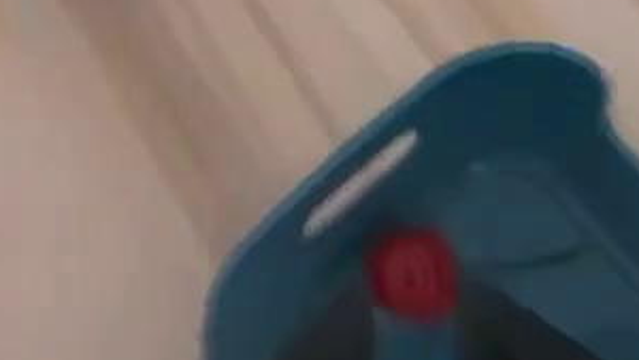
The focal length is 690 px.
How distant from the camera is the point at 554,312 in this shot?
18.2 centimetres

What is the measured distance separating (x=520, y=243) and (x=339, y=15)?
8.7cm

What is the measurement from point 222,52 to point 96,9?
4.7 cm

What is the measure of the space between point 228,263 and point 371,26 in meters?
0.100

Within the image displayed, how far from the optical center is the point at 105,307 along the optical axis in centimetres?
21.1

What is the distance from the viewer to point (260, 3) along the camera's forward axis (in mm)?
218

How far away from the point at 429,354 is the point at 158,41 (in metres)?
0.127

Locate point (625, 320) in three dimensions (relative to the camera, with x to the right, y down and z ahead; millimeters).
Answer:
(81, 37, 178)

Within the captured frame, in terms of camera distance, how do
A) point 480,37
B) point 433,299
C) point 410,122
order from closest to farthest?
point 410,122 < point 433,299 < point 480,37

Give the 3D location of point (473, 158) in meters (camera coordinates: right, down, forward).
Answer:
(0.042, -0.006, 0.186)

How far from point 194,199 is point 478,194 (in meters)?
0.084

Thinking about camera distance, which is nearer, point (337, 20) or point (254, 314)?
point (254, 314)

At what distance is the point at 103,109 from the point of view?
22.2cm

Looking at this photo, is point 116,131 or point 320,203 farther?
point 116,131

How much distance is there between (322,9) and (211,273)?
3.42 inches

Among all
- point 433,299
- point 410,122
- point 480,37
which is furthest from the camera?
point 480,37

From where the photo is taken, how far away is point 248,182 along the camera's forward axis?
209 mm

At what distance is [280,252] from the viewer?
0.499ft

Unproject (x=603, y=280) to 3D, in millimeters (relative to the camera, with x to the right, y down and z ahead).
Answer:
(76, 27, 180)

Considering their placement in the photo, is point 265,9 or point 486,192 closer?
point 486,192

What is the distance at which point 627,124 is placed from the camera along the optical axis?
190mm

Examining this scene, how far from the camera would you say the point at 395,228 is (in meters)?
0.183

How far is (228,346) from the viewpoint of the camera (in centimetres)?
14.5
